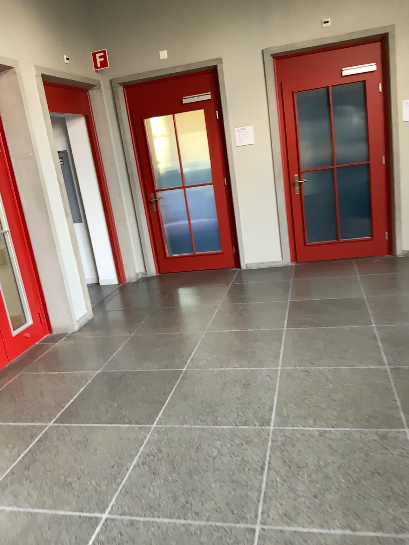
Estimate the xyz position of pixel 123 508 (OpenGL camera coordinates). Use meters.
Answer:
(-0.37, -1.08, -2.06)

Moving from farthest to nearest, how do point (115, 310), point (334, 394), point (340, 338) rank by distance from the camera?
point (115, 310), point (340, 338), point (334, 394)

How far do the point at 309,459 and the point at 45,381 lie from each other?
2.10m

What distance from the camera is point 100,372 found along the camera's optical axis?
3439 mm

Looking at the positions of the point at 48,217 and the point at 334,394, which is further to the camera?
the point at 48,217

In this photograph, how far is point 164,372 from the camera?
3.30 metres

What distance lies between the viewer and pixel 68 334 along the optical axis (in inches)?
170

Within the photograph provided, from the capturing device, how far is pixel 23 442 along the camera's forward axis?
268cm

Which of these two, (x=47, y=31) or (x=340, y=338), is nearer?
(x=340, y=338)

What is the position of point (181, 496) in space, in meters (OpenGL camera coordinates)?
(-0.11, -1.03, -2.08)

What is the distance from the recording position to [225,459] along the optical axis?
2281mm

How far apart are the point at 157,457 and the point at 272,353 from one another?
4.26ft

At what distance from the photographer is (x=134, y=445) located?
2500 mm

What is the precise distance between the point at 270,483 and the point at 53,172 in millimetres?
3372

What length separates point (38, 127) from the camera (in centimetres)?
406

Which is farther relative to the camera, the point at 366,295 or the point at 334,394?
the point at 366,295

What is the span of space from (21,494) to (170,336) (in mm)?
1882

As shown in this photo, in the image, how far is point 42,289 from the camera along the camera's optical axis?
432cm

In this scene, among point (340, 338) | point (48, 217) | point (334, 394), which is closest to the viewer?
point (334, 394)

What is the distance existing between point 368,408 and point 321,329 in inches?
45.1

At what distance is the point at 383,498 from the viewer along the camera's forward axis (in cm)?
193

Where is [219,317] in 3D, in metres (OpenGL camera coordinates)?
(0.13, -0.43, -4.25)

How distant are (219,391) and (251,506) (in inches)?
39.5
